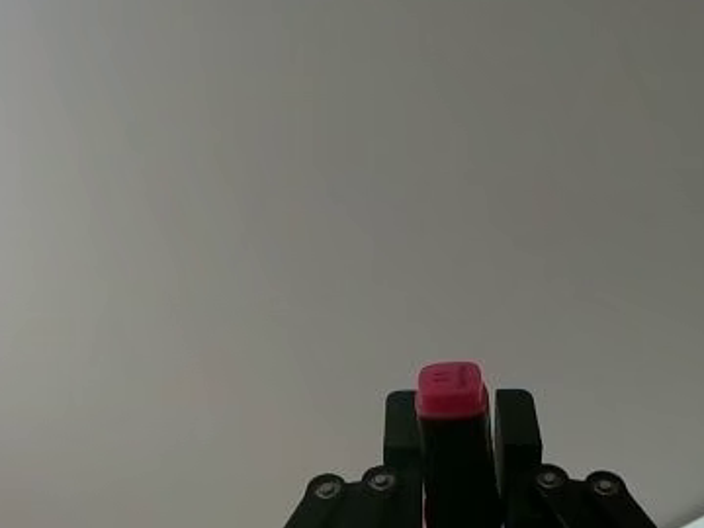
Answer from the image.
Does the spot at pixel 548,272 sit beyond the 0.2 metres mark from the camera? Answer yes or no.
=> Yes
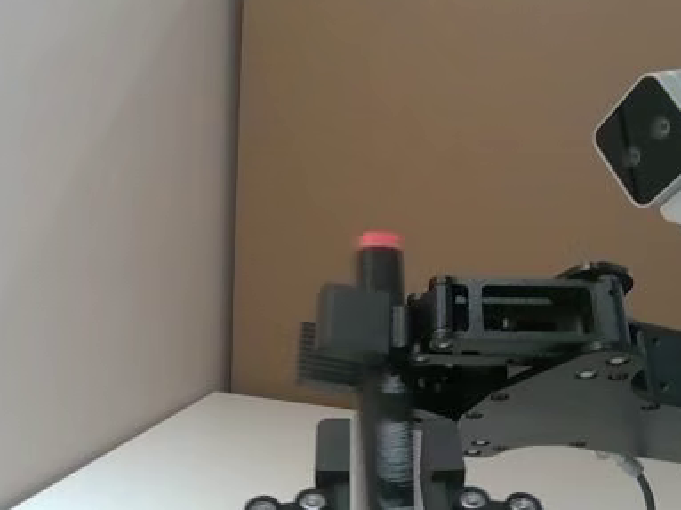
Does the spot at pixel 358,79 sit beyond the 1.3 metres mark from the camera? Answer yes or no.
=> No
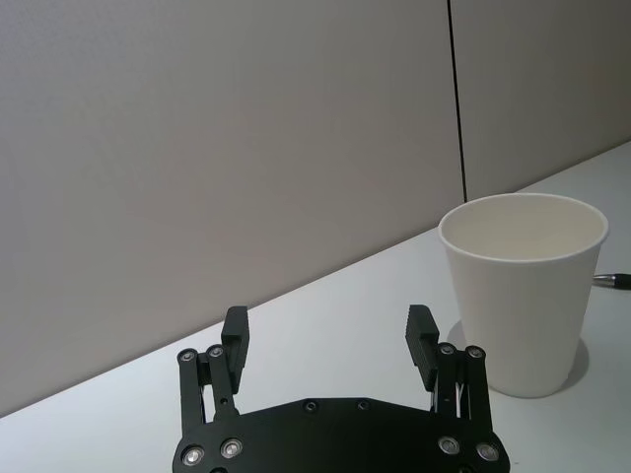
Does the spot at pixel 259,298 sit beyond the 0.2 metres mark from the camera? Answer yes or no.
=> Yes
